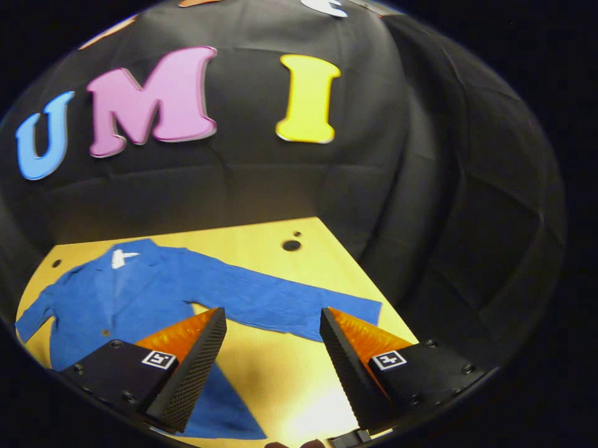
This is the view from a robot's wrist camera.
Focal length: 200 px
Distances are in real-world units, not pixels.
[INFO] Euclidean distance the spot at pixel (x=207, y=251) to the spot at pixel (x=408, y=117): 83.7 cm
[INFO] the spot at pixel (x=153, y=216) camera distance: 47.2 cm
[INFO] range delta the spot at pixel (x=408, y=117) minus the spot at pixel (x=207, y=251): 9.8 cm
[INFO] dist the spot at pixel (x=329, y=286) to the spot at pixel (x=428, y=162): 59.4 cm
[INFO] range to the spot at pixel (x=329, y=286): 37.7 cm
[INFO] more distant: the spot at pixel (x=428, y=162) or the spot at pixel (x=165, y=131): the spot at pixel (x=428, y=162)
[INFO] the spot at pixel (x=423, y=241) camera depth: 63.7 cm
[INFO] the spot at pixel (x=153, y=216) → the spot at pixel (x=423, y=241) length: 90.9 cm
